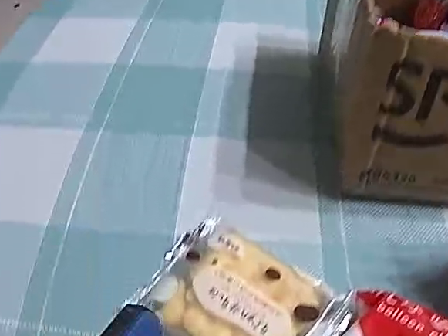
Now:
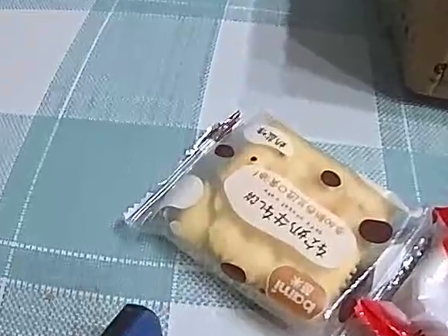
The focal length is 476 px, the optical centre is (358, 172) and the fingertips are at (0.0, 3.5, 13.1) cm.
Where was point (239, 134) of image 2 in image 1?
[204, 241]
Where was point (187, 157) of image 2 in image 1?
[167, 260]
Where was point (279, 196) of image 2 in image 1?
[233, 289]
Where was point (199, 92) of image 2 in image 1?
[175, 201]
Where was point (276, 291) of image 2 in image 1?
out of view
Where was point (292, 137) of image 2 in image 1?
[244, 242]
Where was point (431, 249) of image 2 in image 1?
[352, 324]
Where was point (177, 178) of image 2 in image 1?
[160, 277]
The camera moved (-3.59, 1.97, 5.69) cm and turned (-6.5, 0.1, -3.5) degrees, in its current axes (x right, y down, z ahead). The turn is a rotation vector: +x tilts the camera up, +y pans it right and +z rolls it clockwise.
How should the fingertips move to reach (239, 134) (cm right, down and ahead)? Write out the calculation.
In image 1: (204, 241)
Lens distortion: too large to triangulate
Estimated depth ~ 19.0 cm
Right of the camera ~ -4.9 cm
Down from the camera ~ -1.6 cm
From the fingertips = (right, down, depth) - fingertips = (-4.9, -1.6, 19.0) - (0.0, 3.5, 13.1) = (-4.9, -5.1, 5.9) cm
Would closing now pinch that exact spot? no
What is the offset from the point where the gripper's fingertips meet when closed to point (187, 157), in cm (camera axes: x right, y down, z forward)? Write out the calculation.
In image 1: (167, 260)
Lens distortion: too large to triangulate
Estimated depth ~ 18.4 cm
Right of the camera ~ -6.9 cm
Down from the camera ~ -0.6 cm
From the fingertips = (right, down, depth) - fingertips = (-6.9, -0.6, 18.4) - (0.0, 3.5, 13.1) = (-6.9, -4.1, 5.3) cm
Would closing now pinch that exact spot? no
